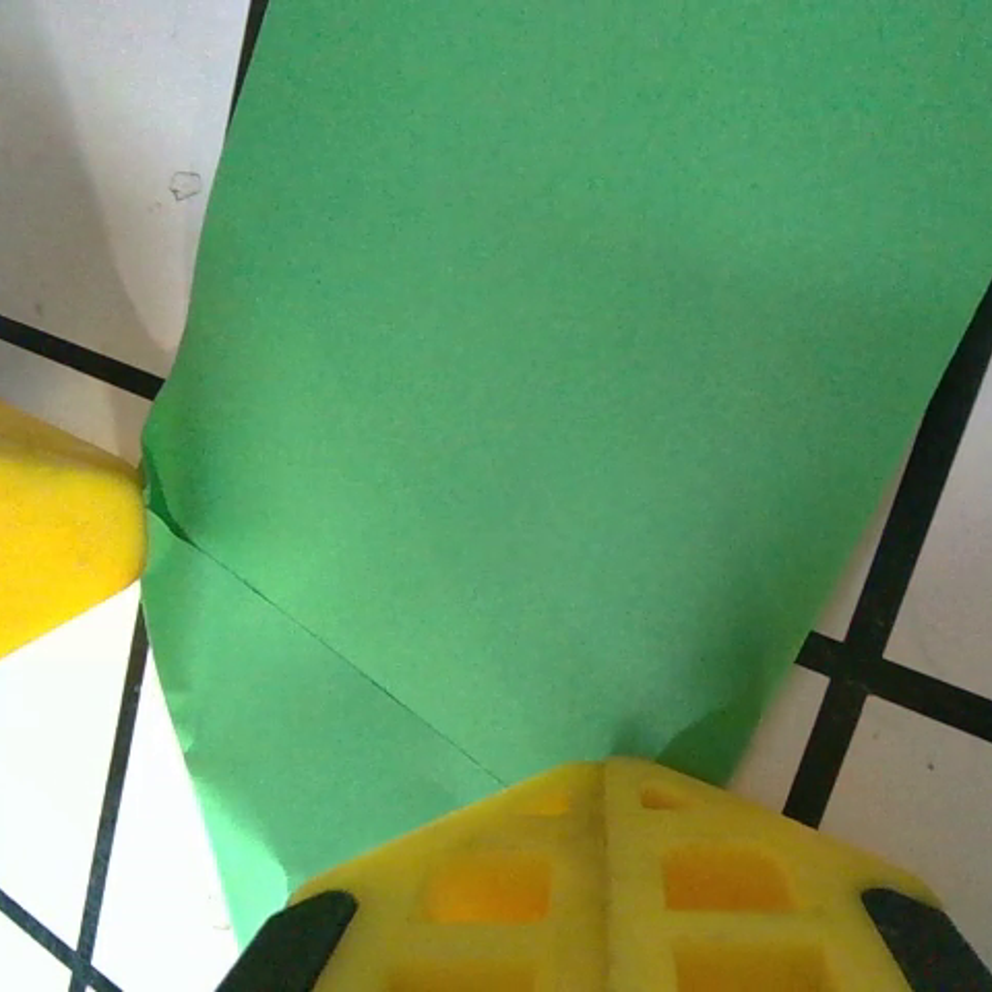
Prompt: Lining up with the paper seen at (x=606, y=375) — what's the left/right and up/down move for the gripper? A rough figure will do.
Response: right by 0 millimeters, up by 44 millimeters

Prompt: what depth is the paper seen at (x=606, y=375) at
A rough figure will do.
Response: 92 millimeters

